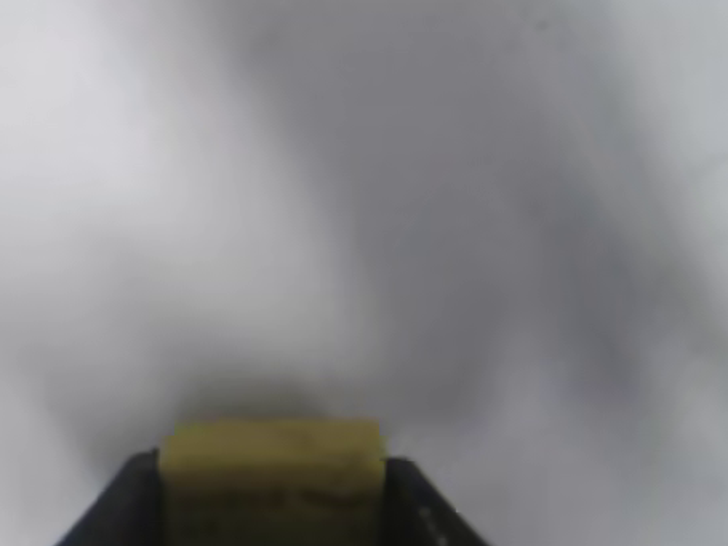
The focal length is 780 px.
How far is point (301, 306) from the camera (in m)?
0.145
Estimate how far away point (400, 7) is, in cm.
12.6
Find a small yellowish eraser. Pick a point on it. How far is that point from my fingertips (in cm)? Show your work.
Where the fingertips would meet: at (266, 509), depth ≈ 12.0 cm
Small yellowish eraser: at (271, 509), depth ≈ 10.7 cm
Forward = object depth − fingertip depth = 10.7 − 12.0 = -1.3 cm
Right of the fingertips ≈ 0.0 cm
Down from the fingertips ≈ -0.3 cm
Total distance = √(forward² + right² + down²) = √((-1.3)² + 0.0² + (-0.3)²) = 1.3 cm
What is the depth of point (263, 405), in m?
0.152
